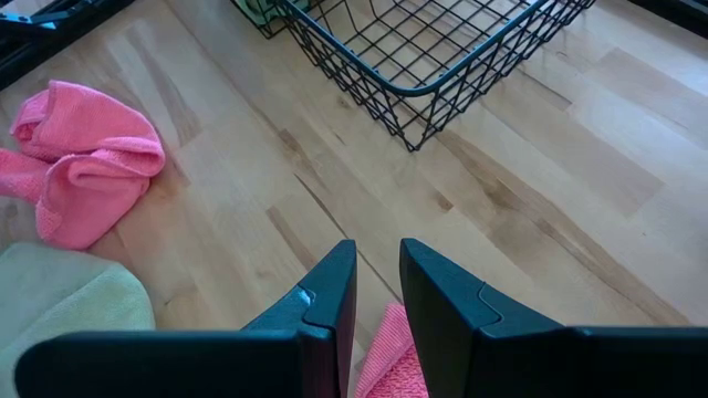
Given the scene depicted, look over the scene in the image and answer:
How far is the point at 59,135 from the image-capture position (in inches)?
13.15

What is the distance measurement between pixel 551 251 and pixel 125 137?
40.7cm

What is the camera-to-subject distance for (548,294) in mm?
268

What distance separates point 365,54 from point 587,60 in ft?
0.711

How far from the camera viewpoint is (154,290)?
0.334 meters

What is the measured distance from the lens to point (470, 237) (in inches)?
11.65

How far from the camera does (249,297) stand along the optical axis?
31.4cm

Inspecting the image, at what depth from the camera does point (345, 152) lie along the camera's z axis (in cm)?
35.0

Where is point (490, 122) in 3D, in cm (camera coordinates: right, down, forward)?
(12.9, -6.9, 33.1)

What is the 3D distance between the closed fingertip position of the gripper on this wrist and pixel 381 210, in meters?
0.212

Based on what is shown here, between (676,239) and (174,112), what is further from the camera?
(174,112)

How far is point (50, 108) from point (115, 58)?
181mm

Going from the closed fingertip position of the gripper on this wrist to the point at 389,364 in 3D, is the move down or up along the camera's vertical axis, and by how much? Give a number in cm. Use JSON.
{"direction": "down", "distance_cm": 9.7}

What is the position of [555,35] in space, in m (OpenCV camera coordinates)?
(0.203, -0.160, 0.353)

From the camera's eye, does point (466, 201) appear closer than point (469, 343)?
No

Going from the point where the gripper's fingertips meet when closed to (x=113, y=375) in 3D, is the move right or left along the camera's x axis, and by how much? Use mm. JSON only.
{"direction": "left", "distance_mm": 34}

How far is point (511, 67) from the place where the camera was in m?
0.344

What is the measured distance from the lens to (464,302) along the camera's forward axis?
0.222 ft

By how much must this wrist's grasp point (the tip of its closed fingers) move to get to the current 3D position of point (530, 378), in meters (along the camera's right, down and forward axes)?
(0.012, 0.004, -0.064)

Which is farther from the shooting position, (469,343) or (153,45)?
(153,45)

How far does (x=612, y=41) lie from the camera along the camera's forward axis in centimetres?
33.9

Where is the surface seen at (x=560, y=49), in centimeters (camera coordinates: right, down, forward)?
(20.4, -14.4, 34.6)

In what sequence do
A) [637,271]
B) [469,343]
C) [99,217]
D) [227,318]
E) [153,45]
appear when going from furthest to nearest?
[153,45]
[99,217]
[227,318]
[637,271]
[469,343]

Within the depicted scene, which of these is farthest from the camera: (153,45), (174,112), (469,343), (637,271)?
(153,45)

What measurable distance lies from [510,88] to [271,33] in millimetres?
281

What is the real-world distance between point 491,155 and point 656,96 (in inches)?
5.92

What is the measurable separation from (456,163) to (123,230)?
0.339 m
